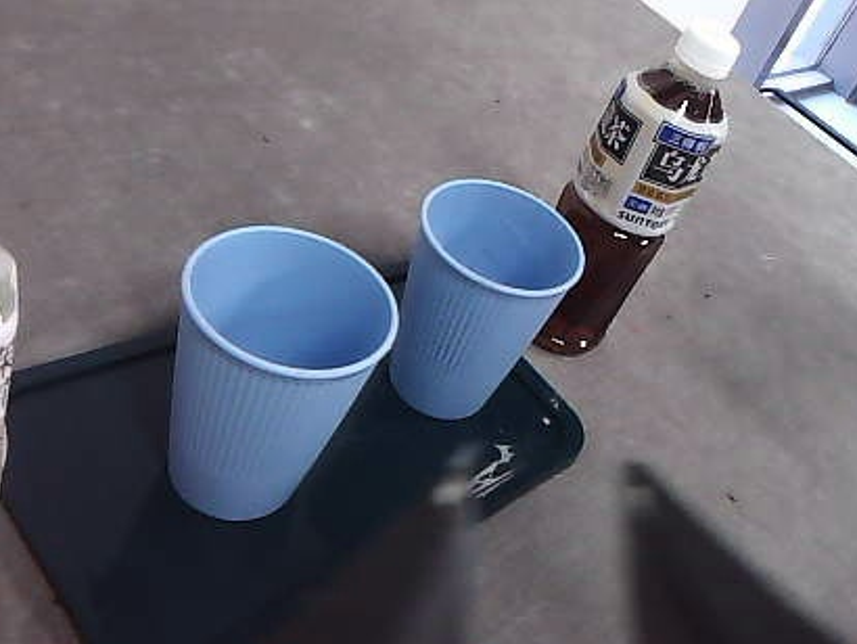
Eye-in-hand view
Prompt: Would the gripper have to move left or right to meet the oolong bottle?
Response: right

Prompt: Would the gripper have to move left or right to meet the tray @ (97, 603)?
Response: left

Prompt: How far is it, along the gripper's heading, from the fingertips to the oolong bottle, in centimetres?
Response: 38.8 cm

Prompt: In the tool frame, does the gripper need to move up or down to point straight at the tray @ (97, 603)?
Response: down

